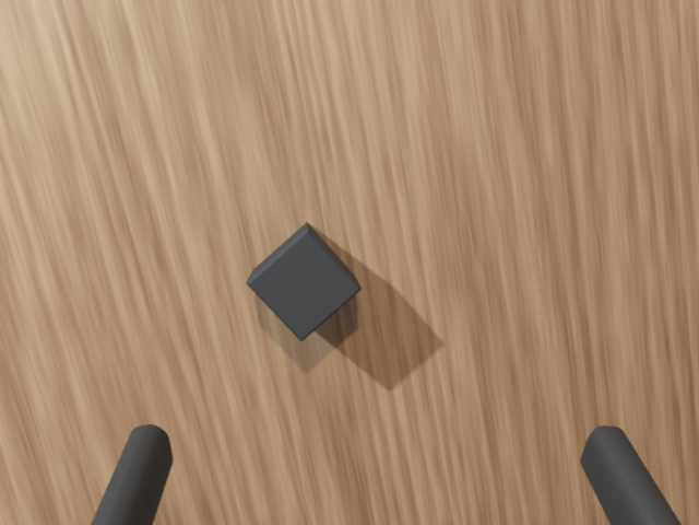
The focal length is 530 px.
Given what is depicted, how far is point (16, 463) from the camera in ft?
0.789

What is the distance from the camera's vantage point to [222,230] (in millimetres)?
232

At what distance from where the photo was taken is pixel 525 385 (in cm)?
25.7

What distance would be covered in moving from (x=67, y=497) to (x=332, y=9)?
25.0 cm

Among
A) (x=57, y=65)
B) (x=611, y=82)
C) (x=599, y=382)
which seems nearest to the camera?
(x=57, y=65)

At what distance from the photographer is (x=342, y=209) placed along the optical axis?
0.235 m

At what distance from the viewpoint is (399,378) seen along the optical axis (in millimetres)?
250

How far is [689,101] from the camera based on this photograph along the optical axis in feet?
0.790

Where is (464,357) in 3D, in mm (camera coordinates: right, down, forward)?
(55, 45, 251)

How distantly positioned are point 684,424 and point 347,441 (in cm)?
17.2

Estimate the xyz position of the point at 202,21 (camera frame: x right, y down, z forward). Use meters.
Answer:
(-0.061, -0.099, 0.217)

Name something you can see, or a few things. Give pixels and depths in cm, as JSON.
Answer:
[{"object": "block", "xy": [304, 282], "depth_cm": 20.6}]

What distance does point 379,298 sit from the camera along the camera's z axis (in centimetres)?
24.3

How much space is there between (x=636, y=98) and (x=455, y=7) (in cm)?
9.2

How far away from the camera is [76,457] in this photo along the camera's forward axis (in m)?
0.243

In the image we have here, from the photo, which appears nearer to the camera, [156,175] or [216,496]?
[156,175]

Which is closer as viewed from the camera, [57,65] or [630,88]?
[57,65]

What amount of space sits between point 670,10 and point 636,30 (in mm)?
17
